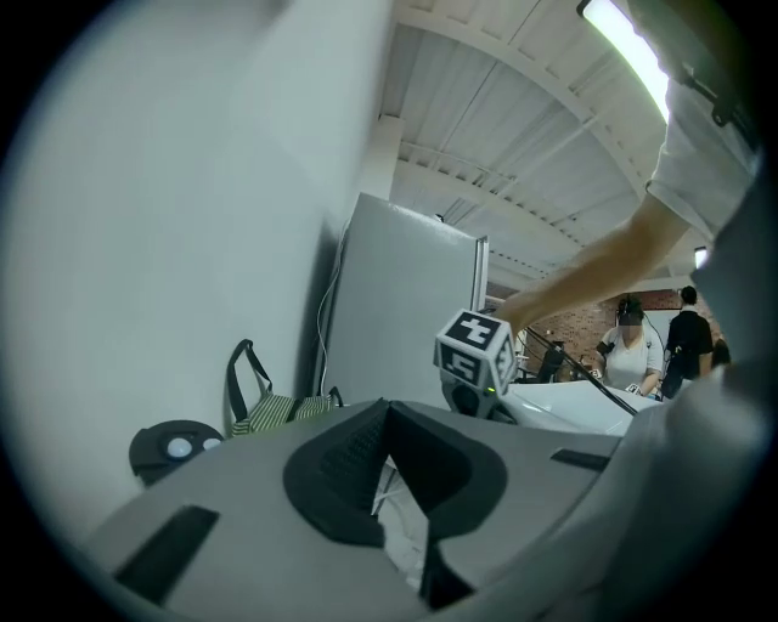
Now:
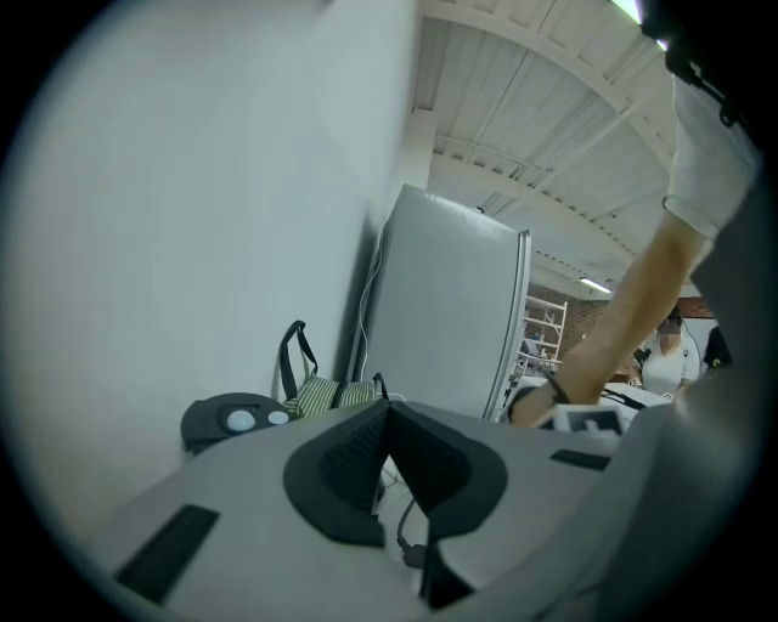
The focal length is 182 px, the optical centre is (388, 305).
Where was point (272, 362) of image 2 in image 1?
[221, 383]
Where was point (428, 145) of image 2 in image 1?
[393, 152]
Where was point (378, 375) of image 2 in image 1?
[334, 390]
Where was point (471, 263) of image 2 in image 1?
[428, 270]
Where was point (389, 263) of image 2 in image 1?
[345, 273]
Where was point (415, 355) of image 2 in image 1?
[375, 365]
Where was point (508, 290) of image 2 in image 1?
[466, 295]
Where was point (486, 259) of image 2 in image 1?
[444, 266]
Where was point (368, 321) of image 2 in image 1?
[329, 333]
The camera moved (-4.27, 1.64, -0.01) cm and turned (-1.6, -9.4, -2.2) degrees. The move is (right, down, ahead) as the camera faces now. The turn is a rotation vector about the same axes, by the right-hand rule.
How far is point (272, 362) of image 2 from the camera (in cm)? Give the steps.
Match in image 1: (221, 383)
Lens distortion: too large to triangulate
Estimated depth ≈ 25.3 cm
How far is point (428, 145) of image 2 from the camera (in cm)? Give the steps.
Match in image 1: (393, 152)
Lens distortion: too large to triangulate
Estimated depth ≈ 127.6 cm
